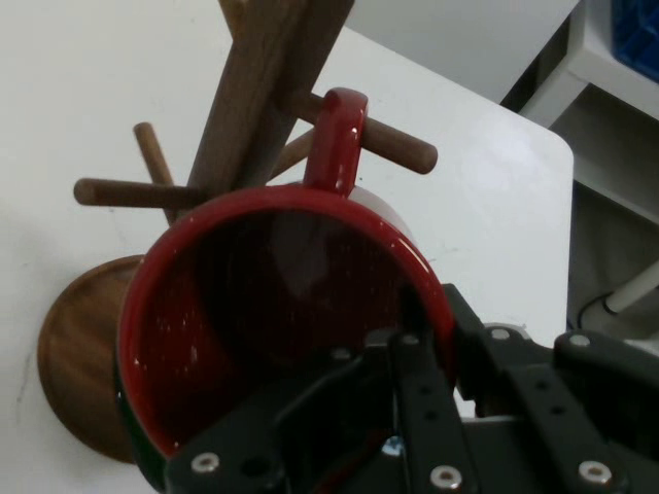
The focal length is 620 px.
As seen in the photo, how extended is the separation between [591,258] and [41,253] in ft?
4.206

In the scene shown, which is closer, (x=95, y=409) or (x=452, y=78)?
(x=95, y=409)

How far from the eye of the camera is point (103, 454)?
37.4 cm

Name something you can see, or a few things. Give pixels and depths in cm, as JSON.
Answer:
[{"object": "red mug", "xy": [268, 309], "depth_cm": 24.9}, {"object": "tree", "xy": [246, 93], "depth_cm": 20.3}]

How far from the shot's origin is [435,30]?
105.1 cm

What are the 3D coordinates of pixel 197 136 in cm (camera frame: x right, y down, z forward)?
(-11.2, -9.3, 52.9)

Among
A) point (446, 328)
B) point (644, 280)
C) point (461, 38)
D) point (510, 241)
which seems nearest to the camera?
point (446, 328)

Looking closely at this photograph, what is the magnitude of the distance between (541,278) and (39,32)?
1.614ft

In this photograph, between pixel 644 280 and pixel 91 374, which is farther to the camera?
pixel 644 280

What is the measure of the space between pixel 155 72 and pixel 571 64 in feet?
2.565

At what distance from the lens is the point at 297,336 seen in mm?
249

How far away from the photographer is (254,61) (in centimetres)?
19.5

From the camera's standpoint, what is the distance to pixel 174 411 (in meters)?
0.200

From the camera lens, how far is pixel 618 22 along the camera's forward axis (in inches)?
43.52

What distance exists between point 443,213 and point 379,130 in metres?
0.395

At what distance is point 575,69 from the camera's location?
3.520 ft

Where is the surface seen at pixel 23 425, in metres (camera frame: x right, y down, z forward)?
(-0.180, 0.105, 0.368)

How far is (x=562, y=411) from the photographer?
118 mm
